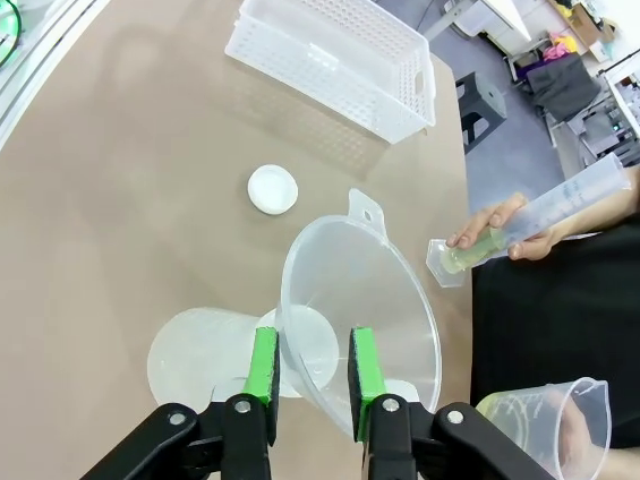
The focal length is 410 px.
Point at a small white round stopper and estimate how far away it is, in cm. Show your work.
Position in the image: (272, 189)
Opposite edges: (254, 171), (290, 207)
Apparent span = √((290 - 254)² + (207 - 171)²) = 51 px
Real span ≈ 5.3 cm
Depth = focal length · real span / apparent span = 410 · 5.3 / 51 = 42.6 cm
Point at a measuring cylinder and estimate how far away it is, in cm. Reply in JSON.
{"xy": [468, 255], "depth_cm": 47.8}
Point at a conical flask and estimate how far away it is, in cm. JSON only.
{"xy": [202, 352], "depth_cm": 33.9}
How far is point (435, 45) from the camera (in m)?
2.77
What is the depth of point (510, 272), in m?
0.54
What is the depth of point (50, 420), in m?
0.26
